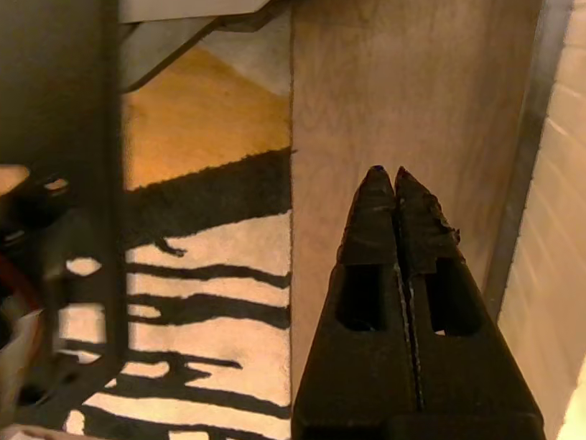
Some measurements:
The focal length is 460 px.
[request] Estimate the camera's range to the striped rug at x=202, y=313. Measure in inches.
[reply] 28.5 in.
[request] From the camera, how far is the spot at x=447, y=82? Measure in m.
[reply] Estimated at 0.518 m.
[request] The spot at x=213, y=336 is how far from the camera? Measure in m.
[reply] The spot at x=213, y=336 sits about 0.736 m away.
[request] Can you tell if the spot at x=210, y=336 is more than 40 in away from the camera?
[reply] No
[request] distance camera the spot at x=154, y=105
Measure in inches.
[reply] Depth: 24.1 in.
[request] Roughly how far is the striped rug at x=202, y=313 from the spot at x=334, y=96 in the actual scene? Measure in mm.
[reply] Somewhere around 383 mm.
